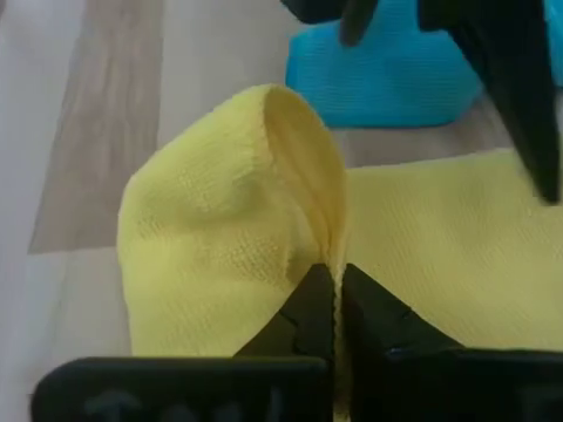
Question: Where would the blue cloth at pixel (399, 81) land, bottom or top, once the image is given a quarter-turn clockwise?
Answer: bottom

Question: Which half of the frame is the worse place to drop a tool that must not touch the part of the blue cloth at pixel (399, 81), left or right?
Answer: right

